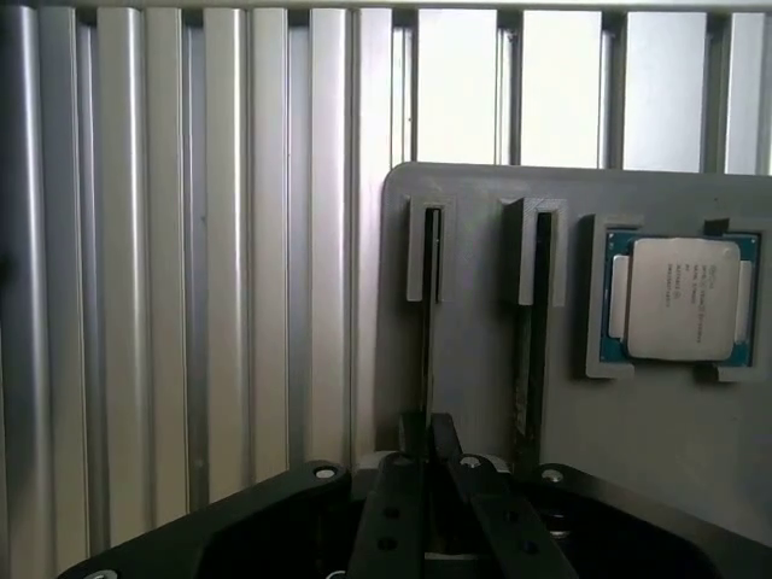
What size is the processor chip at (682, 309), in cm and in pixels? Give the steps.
Real size ≈ 4.2 cm
Edge pixels: (680, 359), (686, 237)
Size in the image = √((686 - 680)² + (359 - 237)²) = 122 px
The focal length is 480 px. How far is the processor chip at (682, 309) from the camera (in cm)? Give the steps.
Depth = focal length · real size / size in the image = 480 · 4.2 / 122 = 16.5 cm
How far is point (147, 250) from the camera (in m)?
0.183
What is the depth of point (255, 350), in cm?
18.4
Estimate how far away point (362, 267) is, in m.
0.182
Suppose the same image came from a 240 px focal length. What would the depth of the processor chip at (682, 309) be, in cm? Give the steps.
Depth = focal length · real size / size in the image = 240 · 4.2 / 122 = 8.3 cm
